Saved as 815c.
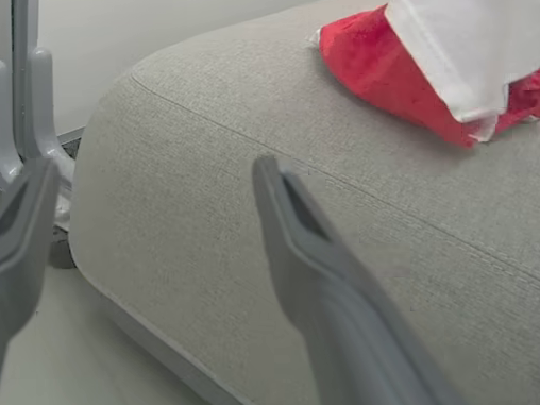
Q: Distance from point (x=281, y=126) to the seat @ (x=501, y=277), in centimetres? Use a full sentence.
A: The distance from the seat @ (x=501, y=277) to point (x=281, y=126) is 17.2 centimeters.
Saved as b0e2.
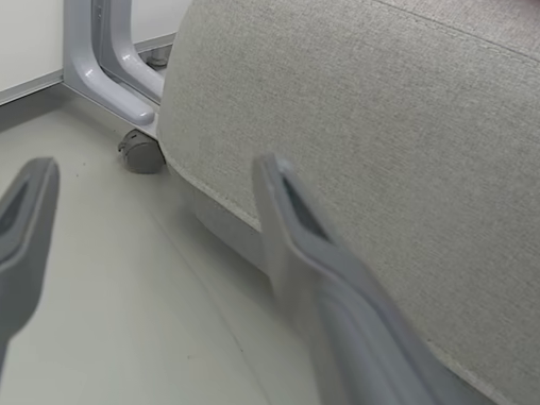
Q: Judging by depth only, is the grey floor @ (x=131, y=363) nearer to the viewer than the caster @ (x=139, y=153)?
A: yes
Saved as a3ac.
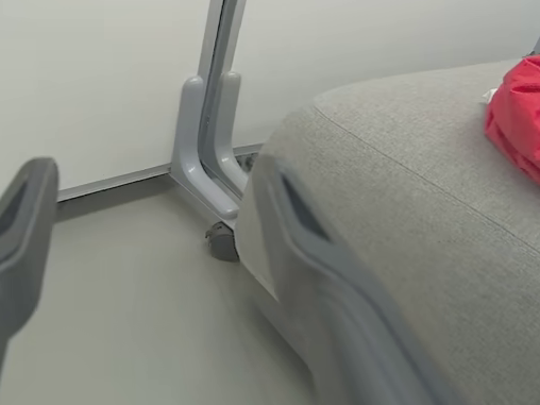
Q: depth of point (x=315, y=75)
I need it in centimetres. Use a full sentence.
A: The distance between the lens and point (x=315, y=75) is 100.4 centimeters.
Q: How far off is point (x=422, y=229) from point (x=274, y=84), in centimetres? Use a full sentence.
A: The straight-line distance between point (x=274, y=84) and point (x=422, y=229) is 54.1 centimeters.
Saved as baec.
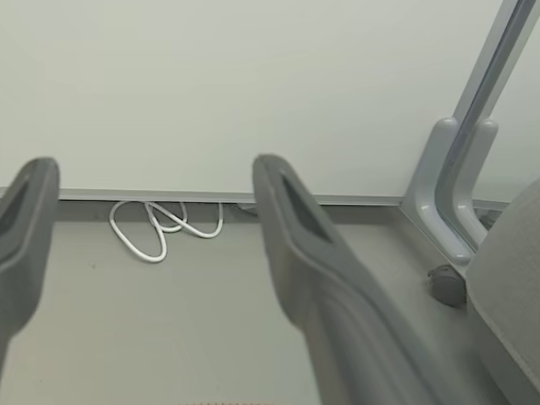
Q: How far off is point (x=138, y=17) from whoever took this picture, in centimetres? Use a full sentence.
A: The depth of point (x=138, y=17) is 64.6 centimeters.
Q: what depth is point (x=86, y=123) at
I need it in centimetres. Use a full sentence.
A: The camera sees point (x=86, y=123) at a depth of 71.7 centimeters.
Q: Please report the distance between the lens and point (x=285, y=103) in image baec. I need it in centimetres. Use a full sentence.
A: The estimated depth of point (x=285, y=103) in image baec from the camera is 79.6 centimeters.
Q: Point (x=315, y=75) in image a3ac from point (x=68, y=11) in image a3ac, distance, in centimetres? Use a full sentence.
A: Point (x=68, y=11) in image a3ac lies at a distance from point (x=315, y=75) in image a3ac of about 52.8 centimeters.
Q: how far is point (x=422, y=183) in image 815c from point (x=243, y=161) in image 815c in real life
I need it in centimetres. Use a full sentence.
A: As the crow flies, point (x=243, y=161) in image 815c to point (x=422, y=183) in image 815c is 12.2 centimeters.
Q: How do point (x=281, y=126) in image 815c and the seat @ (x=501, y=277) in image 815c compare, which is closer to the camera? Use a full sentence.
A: Point (x=281, y=126) in image 815c and the seat @ (x=501, y=277) in image 815c differ in depth, and the closer of them is the seat @ (x=501, y=277) in image 815c.
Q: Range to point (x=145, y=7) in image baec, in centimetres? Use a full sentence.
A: The depth at point (x=145, y=7) in image baec is 64.2 centimeters.
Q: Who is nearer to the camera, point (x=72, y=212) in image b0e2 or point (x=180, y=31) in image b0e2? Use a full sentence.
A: Looking at point (x=72, y=212) in image b0e2 and point (x=180, y=31) in image b0e2, the camera sits closer to point (x=180, y=31) in image b0e2.
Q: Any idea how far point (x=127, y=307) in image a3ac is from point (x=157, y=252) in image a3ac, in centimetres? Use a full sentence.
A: As the crow flies, point (x=127, y=307) in image a3ac to point (x=157, y=252) in image a3ac is 12.1 centimeters.
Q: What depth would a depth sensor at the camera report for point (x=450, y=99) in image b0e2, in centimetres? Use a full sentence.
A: Point (x=450, y=99) in image b0e2 appears at a camera distance of 34.3 centimeters.
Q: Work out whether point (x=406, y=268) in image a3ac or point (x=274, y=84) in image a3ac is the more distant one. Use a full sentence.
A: As for point (x=406, y=268) in image a3ac and point (x=274, y=84) in image a3ac, the farther away is point (x=274, y=84) in image a3ac.
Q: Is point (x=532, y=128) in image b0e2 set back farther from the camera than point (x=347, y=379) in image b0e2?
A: yes
